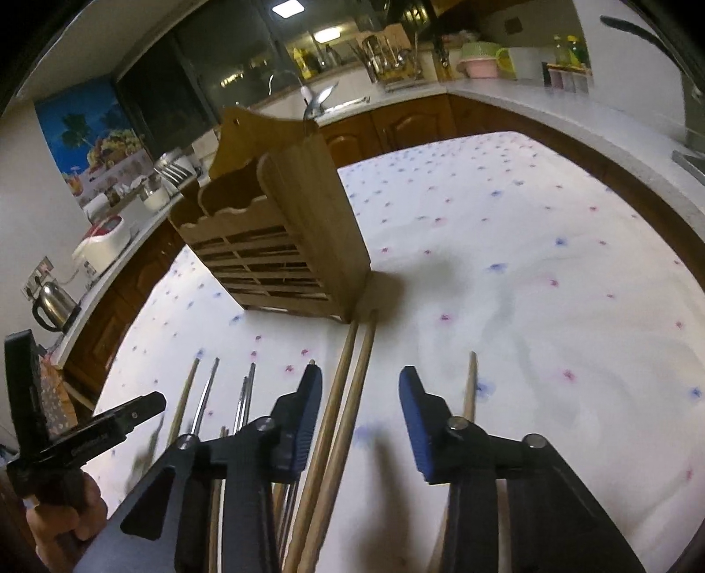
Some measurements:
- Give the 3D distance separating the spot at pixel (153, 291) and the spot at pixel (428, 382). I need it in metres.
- 0.546 metres
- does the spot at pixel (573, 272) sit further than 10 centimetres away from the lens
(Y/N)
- Y
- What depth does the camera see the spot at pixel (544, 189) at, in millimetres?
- 236 millimetres
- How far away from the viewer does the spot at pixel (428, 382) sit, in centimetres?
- 15.7 centimetres
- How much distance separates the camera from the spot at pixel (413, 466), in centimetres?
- 12.5 centimetres
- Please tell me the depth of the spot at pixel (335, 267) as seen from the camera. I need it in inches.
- 7.6 inches
